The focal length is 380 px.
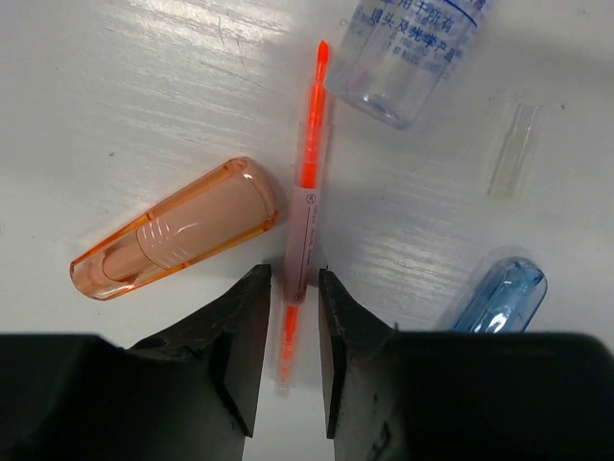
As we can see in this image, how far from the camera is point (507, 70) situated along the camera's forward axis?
12.1 centimetres

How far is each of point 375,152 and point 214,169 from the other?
5.7cm

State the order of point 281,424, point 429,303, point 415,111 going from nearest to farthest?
point 415,111
point 429,303
point 281,424

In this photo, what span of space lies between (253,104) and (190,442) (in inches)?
3.93

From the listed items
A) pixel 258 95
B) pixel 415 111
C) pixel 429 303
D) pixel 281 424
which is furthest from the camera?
pixel 281 424

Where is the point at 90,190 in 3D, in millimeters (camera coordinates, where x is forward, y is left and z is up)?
(138, 80, 16)

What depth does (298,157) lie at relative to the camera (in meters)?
0.132

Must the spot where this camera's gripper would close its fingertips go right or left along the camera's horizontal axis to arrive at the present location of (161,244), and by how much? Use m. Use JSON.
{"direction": "left", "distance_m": 0.046}

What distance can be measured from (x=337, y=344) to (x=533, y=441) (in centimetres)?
4.9

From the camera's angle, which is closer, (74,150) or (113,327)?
(74,150)

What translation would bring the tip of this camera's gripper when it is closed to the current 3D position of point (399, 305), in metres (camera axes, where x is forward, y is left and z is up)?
(0.007, -0.044, -0.013)

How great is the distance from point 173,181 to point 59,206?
4.6 centimetres

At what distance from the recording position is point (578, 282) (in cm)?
15.1

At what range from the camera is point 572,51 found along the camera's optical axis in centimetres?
11.8

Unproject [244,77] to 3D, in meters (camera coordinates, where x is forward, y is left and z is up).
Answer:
(0.122, 0.020, 0.051)

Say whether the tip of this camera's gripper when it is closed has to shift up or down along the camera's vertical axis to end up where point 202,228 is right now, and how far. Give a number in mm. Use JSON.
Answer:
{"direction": "up", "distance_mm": 19}

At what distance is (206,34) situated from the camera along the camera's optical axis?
0.384 ft

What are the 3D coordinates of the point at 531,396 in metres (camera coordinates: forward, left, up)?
(0.031, -0.019, -0.014)

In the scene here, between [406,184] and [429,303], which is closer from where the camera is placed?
[406,184]

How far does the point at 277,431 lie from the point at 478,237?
0.133 m

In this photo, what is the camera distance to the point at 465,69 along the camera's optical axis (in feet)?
0.396

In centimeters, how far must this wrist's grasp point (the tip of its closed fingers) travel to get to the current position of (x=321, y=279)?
2.5

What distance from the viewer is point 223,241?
0.134m

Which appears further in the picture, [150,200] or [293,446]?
[293,446]

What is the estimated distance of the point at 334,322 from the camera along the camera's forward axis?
0.090 m

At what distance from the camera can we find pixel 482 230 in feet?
0.468

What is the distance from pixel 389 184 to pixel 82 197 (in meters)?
0.113
